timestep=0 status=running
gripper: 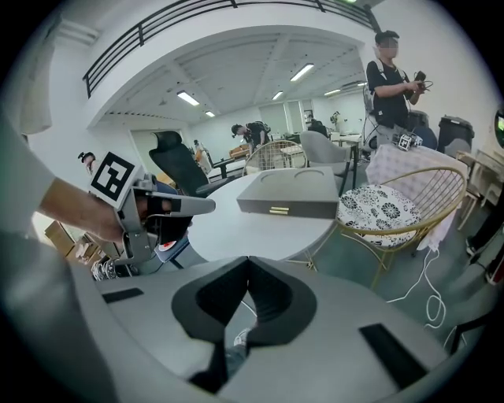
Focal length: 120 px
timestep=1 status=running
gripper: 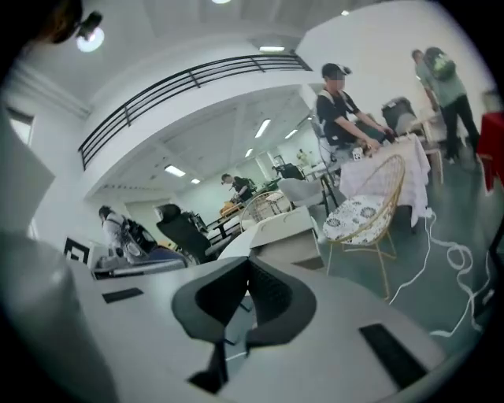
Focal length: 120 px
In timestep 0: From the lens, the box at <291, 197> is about 24.7 cm away.
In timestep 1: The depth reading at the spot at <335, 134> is 99.9 cm.
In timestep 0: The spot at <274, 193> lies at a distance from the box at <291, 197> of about 5.1 cm.
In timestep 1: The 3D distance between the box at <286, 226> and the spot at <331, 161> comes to 123.8 cm.
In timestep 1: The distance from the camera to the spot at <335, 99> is 87.6 cm.
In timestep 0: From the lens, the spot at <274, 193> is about 28.5 cm away.
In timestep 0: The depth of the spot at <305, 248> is 19.3 cm.
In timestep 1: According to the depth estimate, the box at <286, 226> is 42.5 cm from the camera.
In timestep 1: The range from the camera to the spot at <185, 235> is 102.6 cm.
